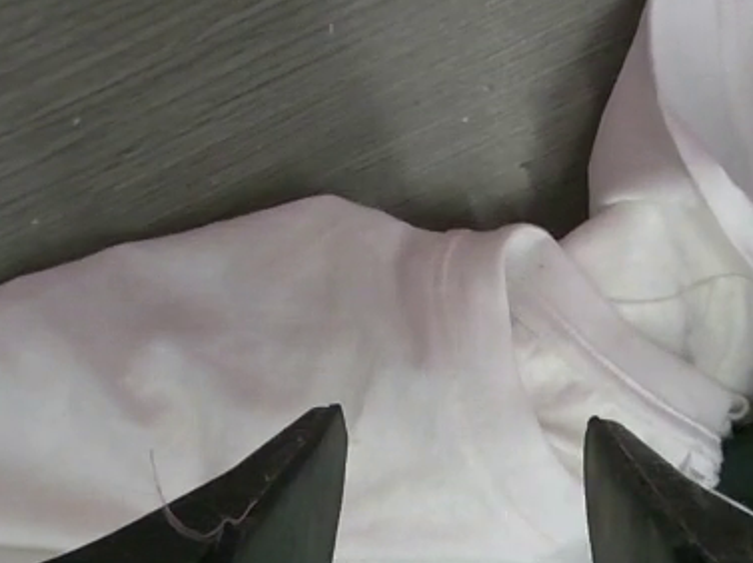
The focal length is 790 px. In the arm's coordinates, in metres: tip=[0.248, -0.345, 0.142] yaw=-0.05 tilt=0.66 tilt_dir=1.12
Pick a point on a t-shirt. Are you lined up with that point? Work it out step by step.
T-shirt: at (432, 376)
Spot straight below the gripper: (379, 317)
Error right in the image: about 0.013 m
Error up in the image: about -0.015 m
Image right, in the arm's axes = (cos(yaw), sin(yaw)) = (cos(-0.05), sin(-0.05)) = (0.999, -0.050)
Image up, in the arm's axes = (-sin(yaw), cos(yaw)) = (0.050, 0.999)
Move = error right * image right + error up * image up = 0.013 * (0.999, -0.050) + (-0.015) * (0.050, 0.999) = (0.012, -0.016) m
Goal = tip + move = (0.248, -0.345) + (0.012, -0.016) = (0.260, -0.361) m
Distance to move = sqrt(0.012^2 + (-0.016)^2) = 0.02000 m
Lined up (within 0.02 m)? 0.02000 >= 0.02, so no
